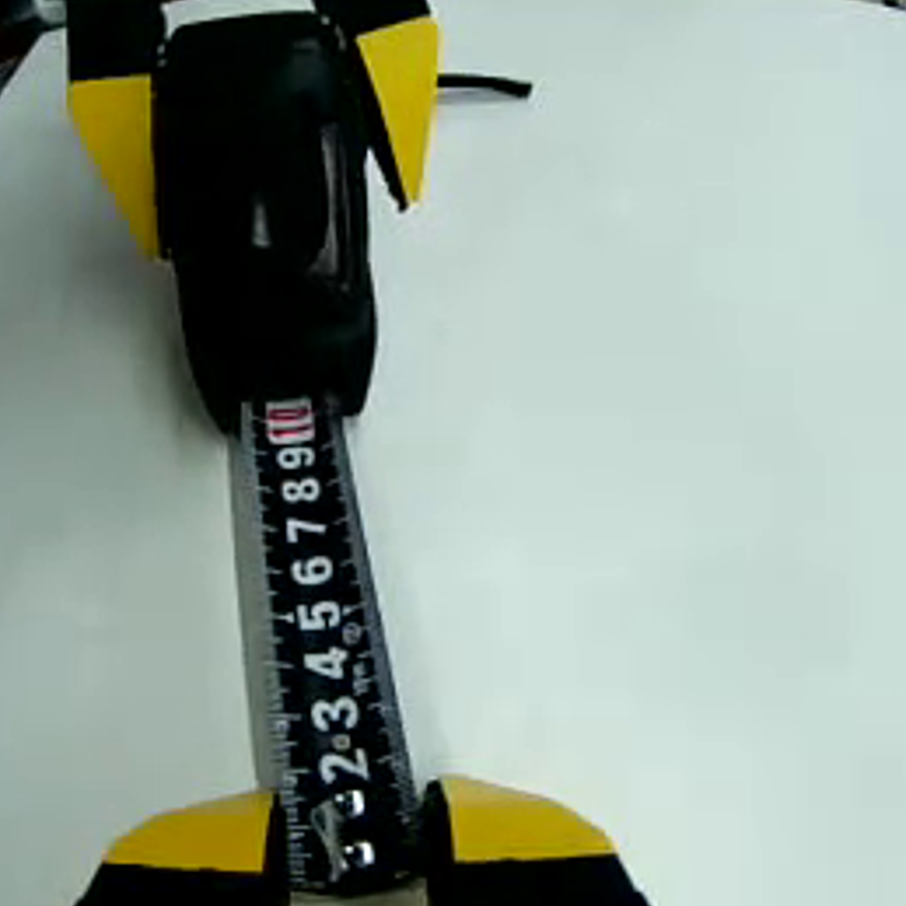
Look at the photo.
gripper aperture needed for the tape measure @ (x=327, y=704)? 2.5 centimeters.
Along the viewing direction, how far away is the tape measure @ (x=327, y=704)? 12.3 centimeters.
